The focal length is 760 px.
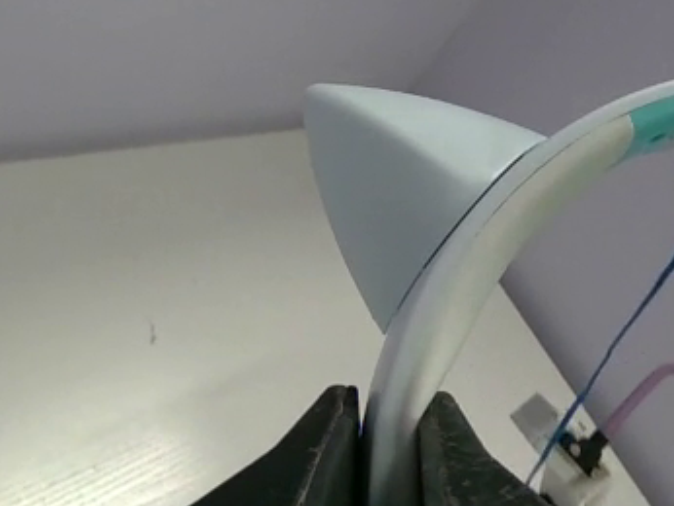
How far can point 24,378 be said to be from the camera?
57.6cm

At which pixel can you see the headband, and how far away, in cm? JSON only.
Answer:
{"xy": [462, 261], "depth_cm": 13.3}

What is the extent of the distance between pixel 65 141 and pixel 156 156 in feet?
0.290

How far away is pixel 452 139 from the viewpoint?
0.146 metres

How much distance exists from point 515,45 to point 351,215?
79.4cm

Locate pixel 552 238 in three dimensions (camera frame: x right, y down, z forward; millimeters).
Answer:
(258, -18, 895)

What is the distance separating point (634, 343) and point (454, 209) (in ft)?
2.574

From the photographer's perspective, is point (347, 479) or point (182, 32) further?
point (182, 32)

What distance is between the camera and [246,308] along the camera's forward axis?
71.7 cm

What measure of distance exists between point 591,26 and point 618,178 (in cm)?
16.5

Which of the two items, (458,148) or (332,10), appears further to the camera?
(332,10)

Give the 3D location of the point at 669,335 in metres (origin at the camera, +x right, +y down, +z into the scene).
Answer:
(0.371, 0.091, 0.813)

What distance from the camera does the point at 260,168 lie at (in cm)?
83.8

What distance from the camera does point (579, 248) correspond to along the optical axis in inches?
34.36

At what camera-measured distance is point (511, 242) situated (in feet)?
0.449

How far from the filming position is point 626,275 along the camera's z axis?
837 millimetres

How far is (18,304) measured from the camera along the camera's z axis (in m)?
0.608

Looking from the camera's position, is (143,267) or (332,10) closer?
(143,267)
